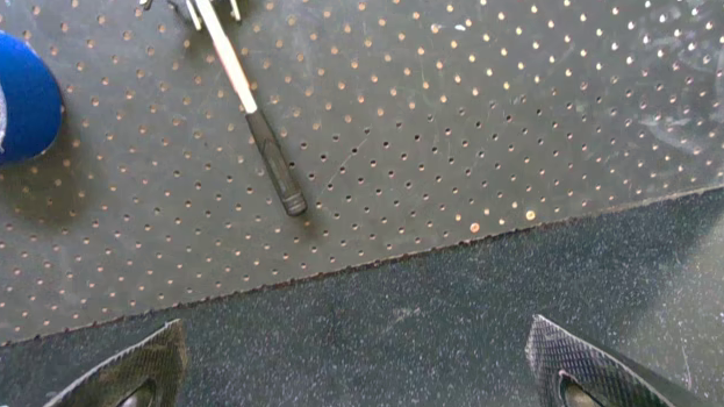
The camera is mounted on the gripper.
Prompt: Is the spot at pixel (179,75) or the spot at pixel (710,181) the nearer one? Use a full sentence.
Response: In this photo, of the spot at pixel (179,75) and the spot at pixel (710,181), the one closer to the camera is the spot at pixel (179,75).

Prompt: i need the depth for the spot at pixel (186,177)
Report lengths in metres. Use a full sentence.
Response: The spot at pixel (186,177) has a depth from the camera of 0.298 m.

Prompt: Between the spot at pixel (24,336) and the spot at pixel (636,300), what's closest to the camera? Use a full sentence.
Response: Weighing the spot at pixel (24,336) against the spot at pixel (636,300) for camera distance, the nearer is the spot at pixel (636,300).

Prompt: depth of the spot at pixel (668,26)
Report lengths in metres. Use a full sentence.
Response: The picture puts the spot at pixel (668,26) at a depth of 0.300 m.

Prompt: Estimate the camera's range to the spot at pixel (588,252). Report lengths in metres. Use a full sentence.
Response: As far as I can tell, the spot at pixel (588,252) is 0.309 m from the camera.

